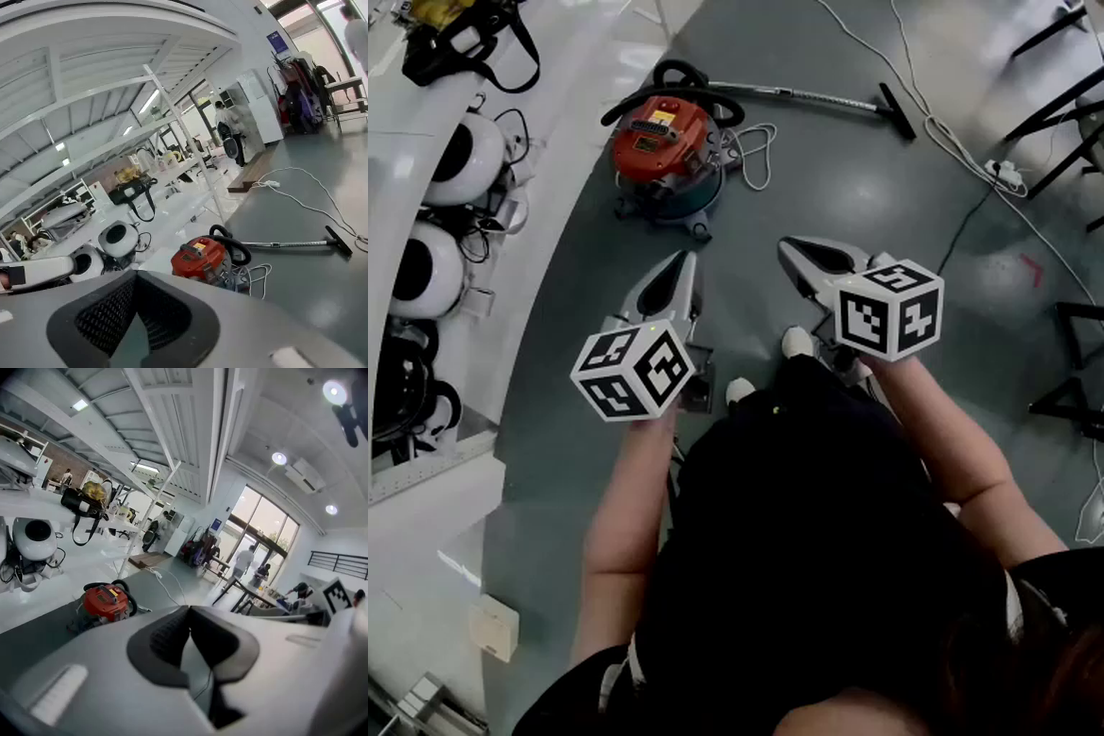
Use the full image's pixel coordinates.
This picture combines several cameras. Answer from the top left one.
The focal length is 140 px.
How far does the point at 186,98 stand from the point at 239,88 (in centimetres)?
240.3

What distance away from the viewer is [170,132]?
6490mm

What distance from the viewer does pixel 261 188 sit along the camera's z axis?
6.033ft

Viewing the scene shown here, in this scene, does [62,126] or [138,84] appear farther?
[138,84]

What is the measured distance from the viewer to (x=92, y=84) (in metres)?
1.817

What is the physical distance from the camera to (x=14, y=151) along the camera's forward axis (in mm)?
607

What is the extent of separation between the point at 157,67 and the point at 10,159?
298.6cm

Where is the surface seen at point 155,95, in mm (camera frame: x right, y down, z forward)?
(-610, -2355, 3469)

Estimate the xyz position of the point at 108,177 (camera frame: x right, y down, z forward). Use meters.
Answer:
(-3.071, -0.301, 5.264)

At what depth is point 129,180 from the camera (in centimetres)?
98.6

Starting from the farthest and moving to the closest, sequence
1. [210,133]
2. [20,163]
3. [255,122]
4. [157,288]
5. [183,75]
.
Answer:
[210,133] → [183,75] → [255,122] → [20,163] → [157,288]

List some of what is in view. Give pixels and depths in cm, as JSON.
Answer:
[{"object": "vacuum cleaner", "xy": [203, 259], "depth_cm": 63.9}]

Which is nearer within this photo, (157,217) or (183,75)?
(157,217)

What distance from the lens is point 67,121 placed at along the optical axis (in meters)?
0.903

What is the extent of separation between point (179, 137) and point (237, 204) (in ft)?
15.319

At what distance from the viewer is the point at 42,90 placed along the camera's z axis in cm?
111.8

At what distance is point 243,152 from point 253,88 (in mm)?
1708

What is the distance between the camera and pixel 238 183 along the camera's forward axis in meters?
2.737
